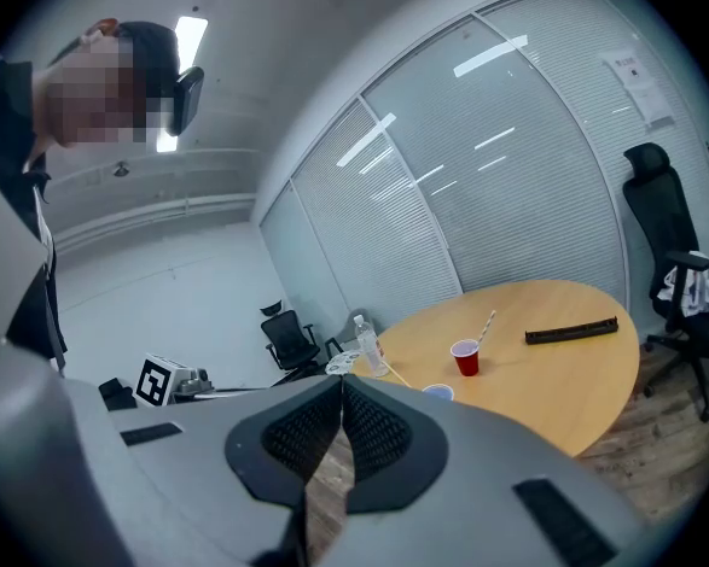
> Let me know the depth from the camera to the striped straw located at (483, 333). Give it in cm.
37.7 centimetres
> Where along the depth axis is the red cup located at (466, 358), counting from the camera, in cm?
39.5 centimetres
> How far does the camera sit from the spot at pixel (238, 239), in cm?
246.2 centimetres
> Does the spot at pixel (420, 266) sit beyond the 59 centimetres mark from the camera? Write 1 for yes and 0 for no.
1
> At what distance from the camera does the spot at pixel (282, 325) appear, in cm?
243.7 centimetres
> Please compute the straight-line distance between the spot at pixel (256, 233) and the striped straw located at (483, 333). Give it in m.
3.089 metres
